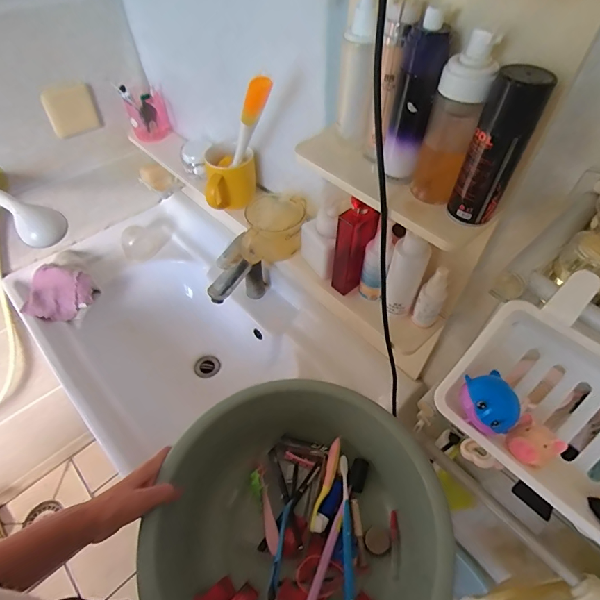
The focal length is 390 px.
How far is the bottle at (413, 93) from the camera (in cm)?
38.1
